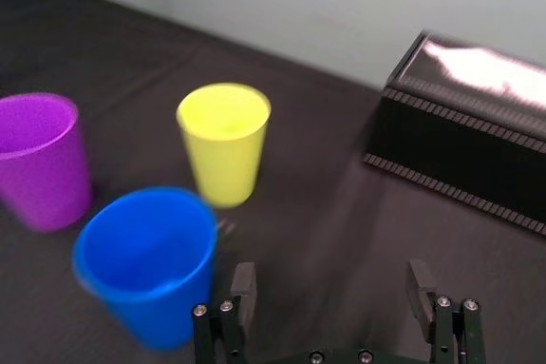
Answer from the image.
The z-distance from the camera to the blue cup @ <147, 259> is 9 inches.
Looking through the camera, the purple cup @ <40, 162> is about 9 inches away.
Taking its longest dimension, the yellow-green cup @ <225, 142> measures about 4 inches.
